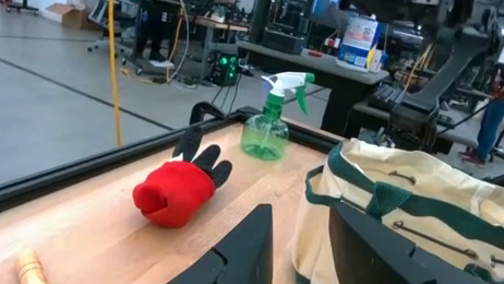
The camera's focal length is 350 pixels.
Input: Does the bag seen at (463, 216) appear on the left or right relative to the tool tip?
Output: right
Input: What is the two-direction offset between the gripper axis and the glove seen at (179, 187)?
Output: left by 10.4 centimeters / down by 10.9 centimeters
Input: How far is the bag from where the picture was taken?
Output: 24.9 centimeters
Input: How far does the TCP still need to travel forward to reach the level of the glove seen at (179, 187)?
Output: 24.7 centimeters
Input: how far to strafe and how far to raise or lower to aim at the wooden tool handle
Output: left by 20.0 centimeters / down by 13.3 centimeters
